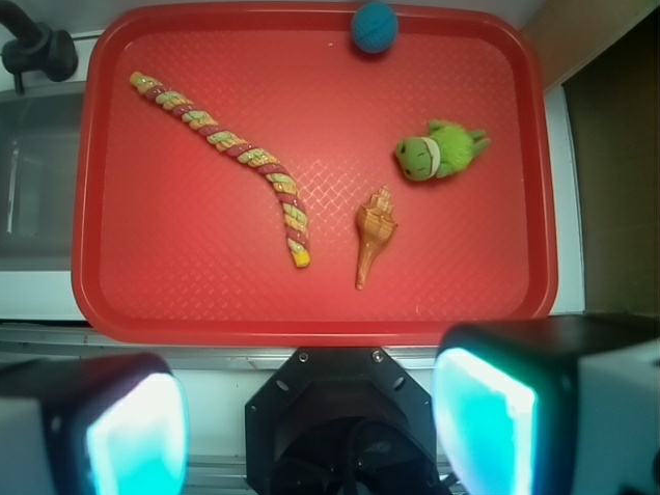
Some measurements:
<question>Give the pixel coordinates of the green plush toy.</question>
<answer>(x=439, y=152)</answer>
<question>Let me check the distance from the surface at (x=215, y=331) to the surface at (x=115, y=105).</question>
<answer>Close to 0.219 metres.</answer>
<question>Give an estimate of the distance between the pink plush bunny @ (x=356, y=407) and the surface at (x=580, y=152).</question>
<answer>I'd need a view that shows the pink plush bunny, and this one doesn't.</answer>
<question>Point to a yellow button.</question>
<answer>I can't tell, because I don't see any yellow button.</answer>
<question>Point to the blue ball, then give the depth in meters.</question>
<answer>(x=374, y=26), 0.283 metres</answer>
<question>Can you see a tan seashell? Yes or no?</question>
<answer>yes</answer>
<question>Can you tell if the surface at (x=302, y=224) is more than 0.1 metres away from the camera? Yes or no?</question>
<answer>yes</answer>
